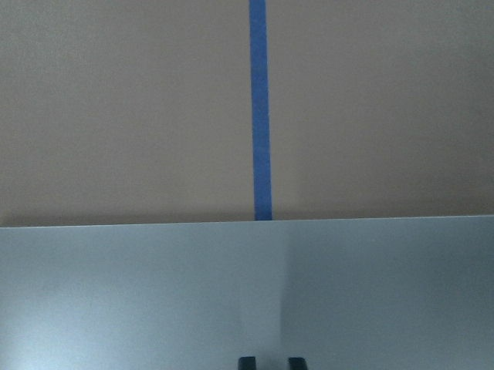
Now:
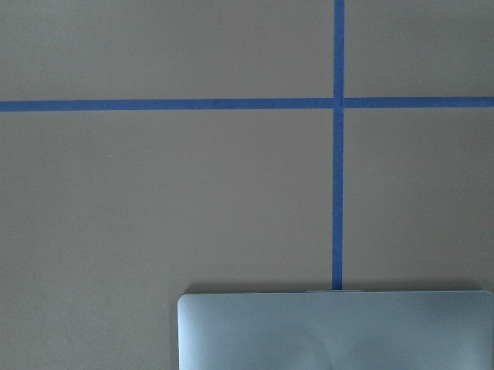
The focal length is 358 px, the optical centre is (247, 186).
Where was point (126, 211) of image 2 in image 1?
out of view
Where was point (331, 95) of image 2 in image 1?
out of view
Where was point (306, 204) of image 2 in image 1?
[210, 83]
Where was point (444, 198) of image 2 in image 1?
[436, 70]
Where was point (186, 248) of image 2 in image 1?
[9, 159]
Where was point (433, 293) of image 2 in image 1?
[430, 222]
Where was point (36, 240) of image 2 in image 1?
out of view
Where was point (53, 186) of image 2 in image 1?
out of view
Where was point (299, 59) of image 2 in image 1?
out of view
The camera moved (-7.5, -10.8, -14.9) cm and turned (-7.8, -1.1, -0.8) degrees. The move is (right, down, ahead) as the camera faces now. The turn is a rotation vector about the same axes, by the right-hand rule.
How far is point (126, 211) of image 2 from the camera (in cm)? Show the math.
In image 1: out of view, so can't triangulate
Depth ≈ 35.7 cm
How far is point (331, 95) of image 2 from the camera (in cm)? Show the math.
In image 1: out of view, so can't triangulate
Depth ≈ 34.6 cm
